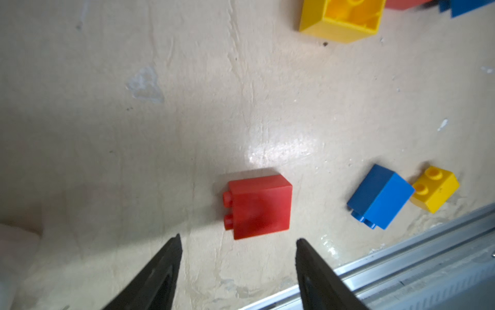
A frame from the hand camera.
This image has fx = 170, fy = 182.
the loose red lego @ (258, 207) range from camera - 4.3 inches.
the loose red lego @ (258, 207) lateral side relative to the gripper - Right.
